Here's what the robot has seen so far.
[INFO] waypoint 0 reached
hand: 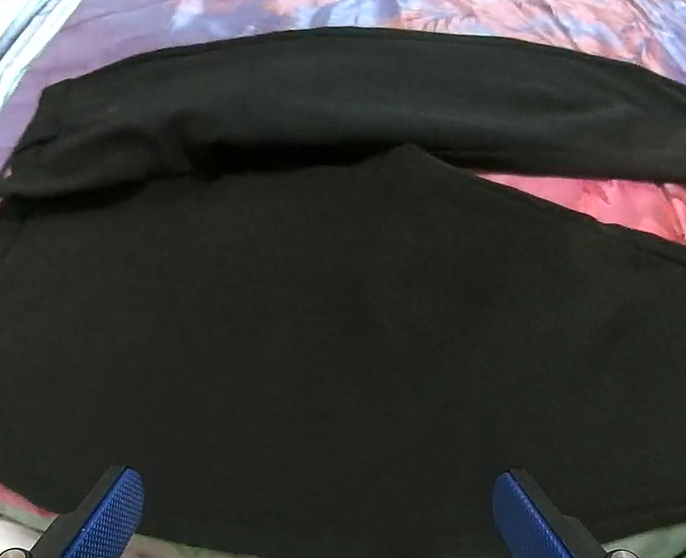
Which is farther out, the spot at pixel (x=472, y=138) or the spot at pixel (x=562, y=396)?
The spot at pixel (x=472, y=138).
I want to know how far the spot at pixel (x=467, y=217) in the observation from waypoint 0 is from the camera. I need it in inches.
About 8.4 inches.
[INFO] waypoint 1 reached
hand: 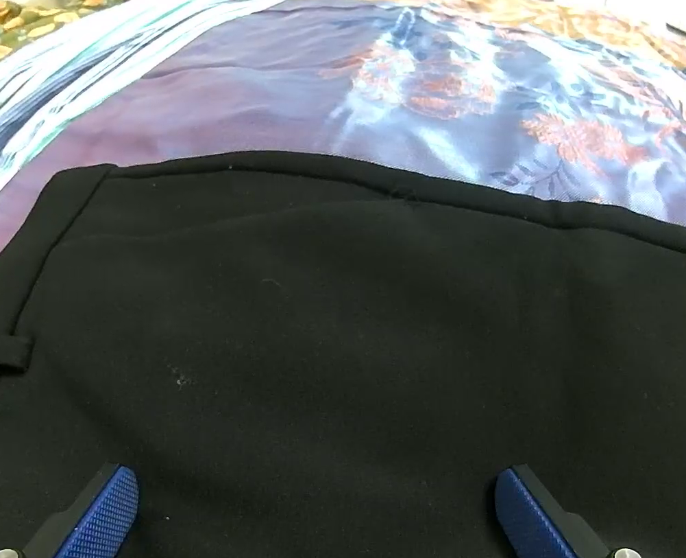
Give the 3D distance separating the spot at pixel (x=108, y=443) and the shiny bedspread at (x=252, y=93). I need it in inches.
About 8.5 inches.
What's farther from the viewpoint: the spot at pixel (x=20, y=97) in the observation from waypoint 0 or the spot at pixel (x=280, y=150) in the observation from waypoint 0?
The spot at pixel (x=20, y=97) in the observation from waypoint 0.
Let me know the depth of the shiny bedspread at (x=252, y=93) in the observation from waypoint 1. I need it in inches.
About 9.4 inches.
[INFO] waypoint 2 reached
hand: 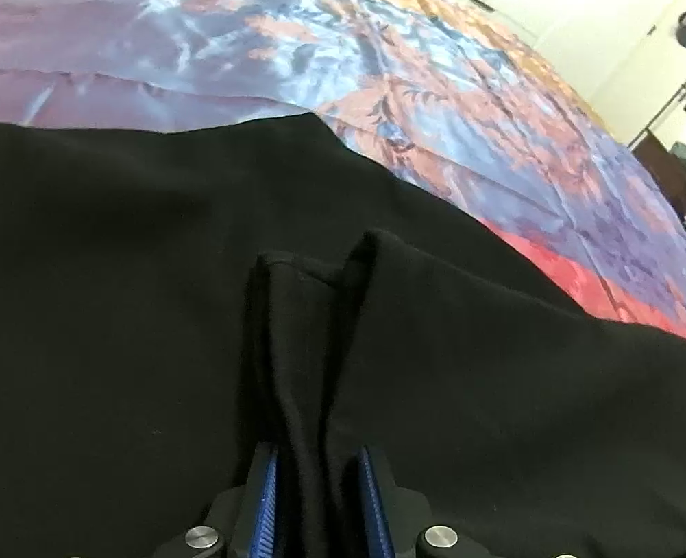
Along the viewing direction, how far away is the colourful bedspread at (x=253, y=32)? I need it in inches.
About 13.2 inches.
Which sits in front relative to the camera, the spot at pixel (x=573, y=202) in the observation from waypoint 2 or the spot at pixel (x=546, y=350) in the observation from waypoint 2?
The spot at pixel (x=546, y=350) in the observation from waypoint 2.
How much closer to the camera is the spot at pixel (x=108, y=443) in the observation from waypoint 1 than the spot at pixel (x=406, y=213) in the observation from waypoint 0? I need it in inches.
4.9 inches.
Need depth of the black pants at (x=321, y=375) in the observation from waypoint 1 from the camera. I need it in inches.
About 4.1 inches.
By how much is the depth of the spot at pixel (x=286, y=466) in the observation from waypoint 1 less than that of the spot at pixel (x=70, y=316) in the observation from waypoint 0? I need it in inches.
4.3 inches.
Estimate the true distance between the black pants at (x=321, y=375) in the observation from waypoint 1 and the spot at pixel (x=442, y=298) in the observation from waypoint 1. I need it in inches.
About 1.7 inches.
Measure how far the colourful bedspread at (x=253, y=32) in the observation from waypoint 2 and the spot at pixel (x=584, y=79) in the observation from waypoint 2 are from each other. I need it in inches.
About 120.0 inches.
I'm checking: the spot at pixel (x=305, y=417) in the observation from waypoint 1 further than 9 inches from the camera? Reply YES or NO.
NO.
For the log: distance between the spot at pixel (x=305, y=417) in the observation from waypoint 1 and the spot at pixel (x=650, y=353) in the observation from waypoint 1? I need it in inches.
About 4.2 inches.
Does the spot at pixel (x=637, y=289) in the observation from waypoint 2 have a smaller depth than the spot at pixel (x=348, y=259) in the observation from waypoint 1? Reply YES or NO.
NO.
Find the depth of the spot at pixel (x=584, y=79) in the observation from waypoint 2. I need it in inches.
About 96.1 inches.
